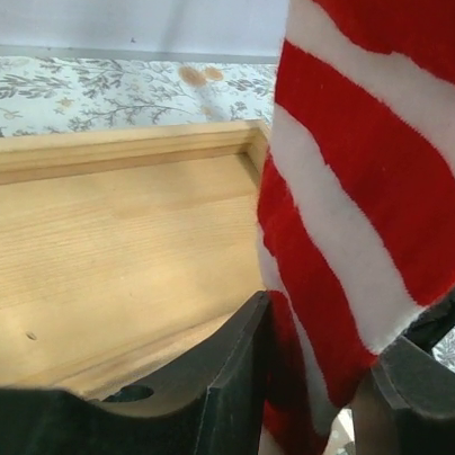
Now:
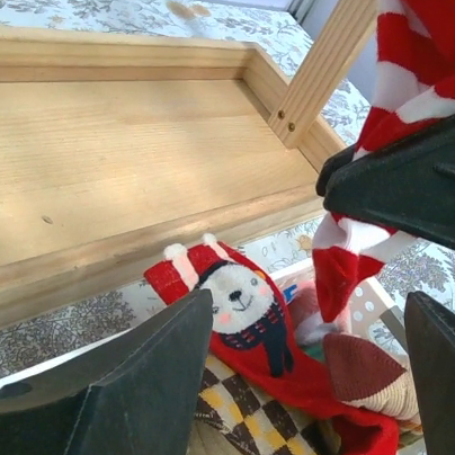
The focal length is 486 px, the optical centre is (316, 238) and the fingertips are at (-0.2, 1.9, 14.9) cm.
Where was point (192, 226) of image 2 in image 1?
[171, 335]
